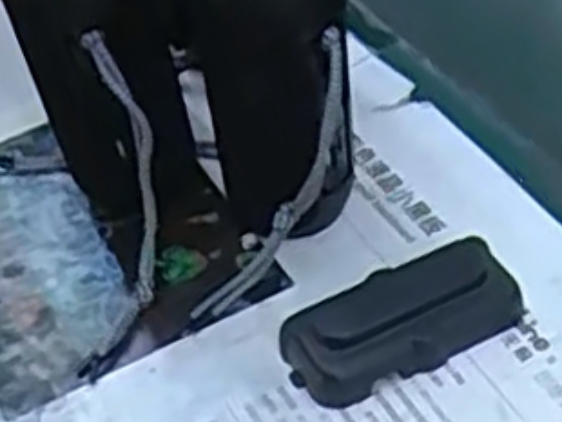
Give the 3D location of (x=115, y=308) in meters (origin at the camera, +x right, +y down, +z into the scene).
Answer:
(-0.079, 0.047, 0.549)

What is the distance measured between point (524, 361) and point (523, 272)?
54 millimetres

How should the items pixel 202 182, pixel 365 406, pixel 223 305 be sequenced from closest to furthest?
1. pixel 365 406
2. pixel 223 305
3. pixel 202 182

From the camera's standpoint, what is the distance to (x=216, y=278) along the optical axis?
552 mm

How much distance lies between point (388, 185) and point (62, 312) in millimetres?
177

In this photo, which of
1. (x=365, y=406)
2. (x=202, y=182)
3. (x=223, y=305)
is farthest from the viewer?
(x=202, y=182)

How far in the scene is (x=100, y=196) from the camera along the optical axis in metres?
0.621

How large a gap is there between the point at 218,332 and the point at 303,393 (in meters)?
0.057

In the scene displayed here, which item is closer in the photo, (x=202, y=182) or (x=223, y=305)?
(x=223, y=305)

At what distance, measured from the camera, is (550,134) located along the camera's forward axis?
0.609 metres

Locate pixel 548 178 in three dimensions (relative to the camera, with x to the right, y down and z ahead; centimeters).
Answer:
(13.6, -1.7, 56.5)

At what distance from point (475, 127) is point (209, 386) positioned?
20.6cm

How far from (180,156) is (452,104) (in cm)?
15.2

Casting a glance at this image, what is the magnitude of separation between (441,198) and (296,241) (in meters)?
0.080

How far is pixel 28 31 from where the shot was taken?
1.798 ft

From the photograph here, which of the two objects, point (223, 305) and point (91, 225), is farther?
point (91, 225)

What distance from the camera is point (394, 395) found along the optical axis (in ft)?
1.583

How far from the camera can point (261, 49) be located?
19.87 inches

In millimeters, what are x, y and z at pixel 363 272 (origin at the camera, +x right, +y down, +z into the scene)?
(39, 29, 527)

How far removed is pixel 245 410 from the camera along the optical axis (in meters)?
0.495

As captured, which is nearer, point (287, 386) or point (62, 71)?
point (287, 386)

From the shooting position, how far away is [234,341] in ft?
1.718

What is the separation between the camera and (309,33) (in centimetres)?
48.9
